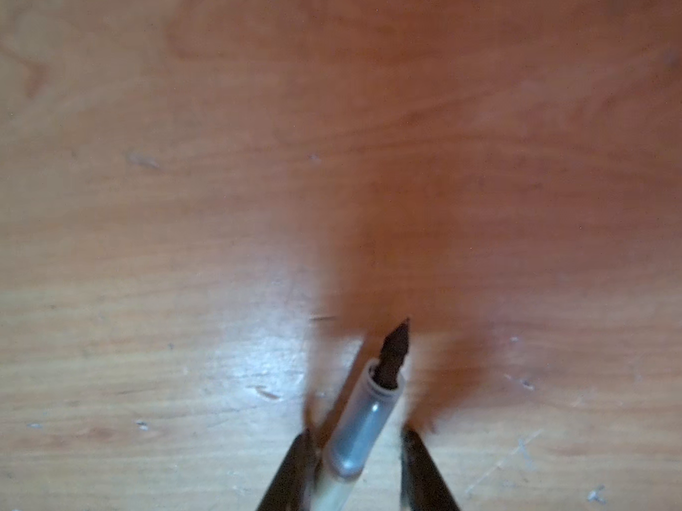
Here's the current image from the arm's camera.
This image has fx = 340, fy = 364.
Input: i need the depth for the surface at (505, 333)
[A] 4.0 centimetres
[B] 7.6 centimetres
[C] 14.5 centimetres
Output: [B]
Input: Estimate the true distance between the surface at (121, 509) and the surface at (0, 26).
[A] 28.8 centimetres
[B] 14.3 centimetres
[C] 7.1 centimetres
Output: [B]
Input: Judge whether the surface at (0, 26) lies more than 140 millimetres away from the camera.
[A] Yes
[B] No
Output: [B]
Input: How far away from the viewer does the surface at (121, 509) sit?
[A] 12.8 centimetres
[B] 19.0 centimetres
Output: [A]
